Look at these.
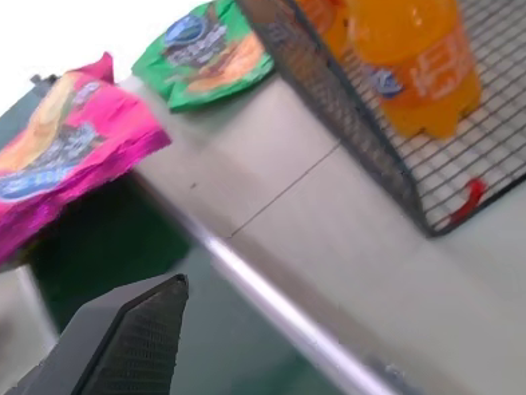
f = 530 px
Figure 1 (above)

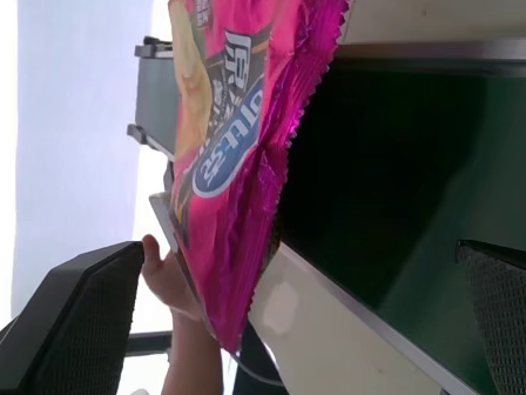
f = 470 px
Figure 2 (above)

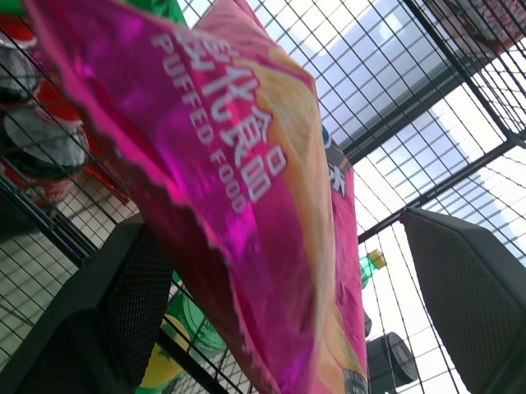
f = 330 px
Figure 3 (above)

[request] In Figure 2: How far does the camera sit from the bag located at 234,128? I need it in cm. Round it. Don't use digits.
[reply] fifteen centimetres
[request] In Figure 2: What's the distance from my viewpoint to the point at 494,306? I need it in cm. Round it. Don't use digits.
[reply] nine centimetres
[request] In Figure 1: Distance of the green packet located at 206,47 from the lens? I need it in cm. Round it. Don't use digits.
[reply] fifty-six centimetres
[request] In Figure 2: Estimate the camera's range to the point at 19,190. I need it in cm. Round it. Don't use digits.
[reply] eighty-seven centimetres
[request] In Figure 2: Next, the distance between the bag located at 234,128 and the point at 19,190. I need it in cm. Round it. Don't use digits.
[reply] eighty-five centimetres
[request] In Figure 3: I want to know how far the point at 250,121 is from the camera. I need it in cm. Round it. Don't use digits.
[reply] eight centimetres
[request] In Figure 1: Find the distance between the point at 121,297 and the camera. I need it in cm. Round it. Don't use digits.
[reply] eight centimetres
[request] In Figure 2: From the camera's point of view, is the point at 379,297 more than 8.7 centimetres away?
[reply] yes
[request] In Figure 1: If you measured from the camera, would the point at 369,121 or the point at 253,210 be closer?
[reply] the point at 369,121
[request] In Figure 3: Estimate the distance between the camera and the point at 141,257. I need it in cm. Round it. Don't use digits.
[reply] seven centimetres
